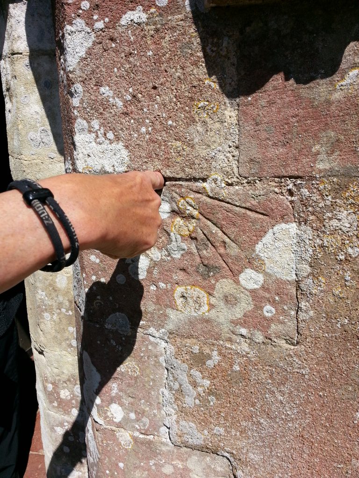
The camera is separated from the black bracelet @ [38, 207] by 0.391 m.
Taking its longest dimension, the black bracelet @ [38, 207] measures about 0.078 m.
